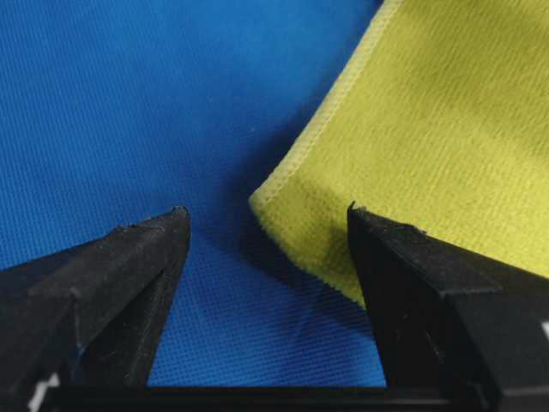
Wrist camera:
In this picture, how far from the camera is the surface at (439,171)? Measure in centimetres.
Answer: Roughly 16.8 cm.
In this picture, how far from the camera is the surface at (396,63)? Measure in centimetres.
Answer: Roughly 18.0 cm.
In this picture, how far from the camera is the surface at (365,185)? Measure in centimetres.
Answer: Roughly 16.7 cm.
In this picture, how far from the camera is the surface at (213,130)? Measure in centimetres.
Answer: Roughly 18.8 cm.
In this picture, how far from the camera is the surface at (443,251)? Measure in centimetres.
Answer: Roughly 11.7 cm.
